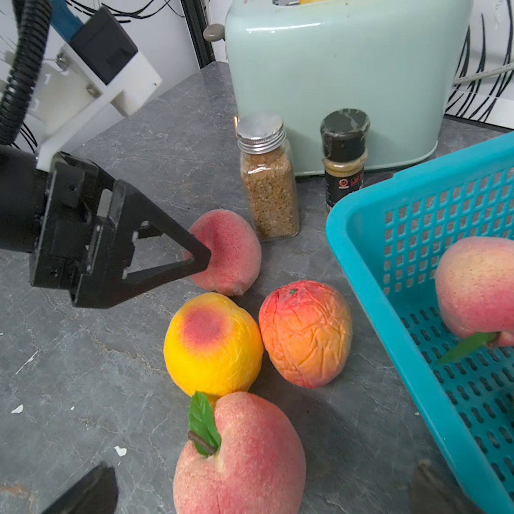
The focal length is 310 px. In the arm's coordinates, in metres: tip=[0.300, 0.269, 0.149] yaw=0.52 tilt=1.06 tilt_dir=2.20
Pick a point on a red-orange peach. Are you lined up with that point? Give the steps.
Red-orange peach: at (240, 489)
Spot straight below the gripper: (295, 466)
Offset right in the image ~ -0.027 m
Offset up in the image ~ -0.011 m
Image right, in the arm's axes = (cos(yaw), sin(yaw)) = (cos(0.52), sin(0.52)) = (0.868, 0.497)
Image up, in the arm's axes = (-sin(yaw), cos(yaw)) = (-0.497, 0.868)
Move = offset right * image right + offset up * image up = -0.027 * (0.868, 0.497) + (-0.011) * (-0.497, 0.868) = (-0.018, -0.023) m
New position = tip + move = (0.300, 0.269) + (-0.018, -0.023) = (0.282, 0.246) m
Distance to move = sqrt((-0.018)**2 + (-0.023)**2) = 0.029 m
Lined up (within 0.02 m)? 0.029 >= 0.02, so no
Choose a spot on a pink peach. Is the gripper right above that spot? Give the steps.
Pink peach: at (498, 290)
Spot straight below the gripper: (295, 466)
Offset right in the image ~ 0.133 m
Offset up in the image ~ 0.087 m
Image right, in the arm's axes = (cos(yaw), sin(yaw)) = (cos(0.52), sin(0.52)) = (0.868, 0.497)
Image up, in the arm's axes = (-sin(yaw), cos(yaw)) = (-0.497, 0.868)
Move = offset right * image right + offset up * image up = 0.133 * (0.868, 0.497) + 0.087 * (-0.497, 0.868) = (0.072, 0.142) m
New position = tip + move = (0.300, 0.269) + (0.072, 0.142) = (0.372, 0.411) m
Distance to move = sqrt(0.072**2 + 0.142**2) = 0.159 m
Lined up (within 0.02 m)? 0.159 >= 0.02, so no
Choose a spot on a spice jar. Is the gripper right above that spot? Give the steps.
Spice jar: at (267, 168)
Spot straight below the gripper: (295, 466)
Offset right in the image ~ -0.012 m
Offset up in the image ~ 0.214 m
Image right, in the arm's axes = (cos(yaw), sin(yaw)) = (cos(0.52), sin(0.52)) = (0.868, 0.497)
Image up, in the arm's axes = (-sin(yaw), cos(yaw)) = (-0.497, 0.868)
Move = offset right * image right + offset up * image up = -0.012 * (0.868, 0.497) + 0.214 * (-0.497, 0.868) = (-0.117, 0.180) m
New position = tip + move = (0.300, 0.269) + (-0.117, 0.180) = (0.183, 0.449) m
Distance to move = sqrt((-0.117)**2 + 0.180**2) = 0.215 m
Lined up (within 0.02 m)? 0.215 >= 0.02, so no
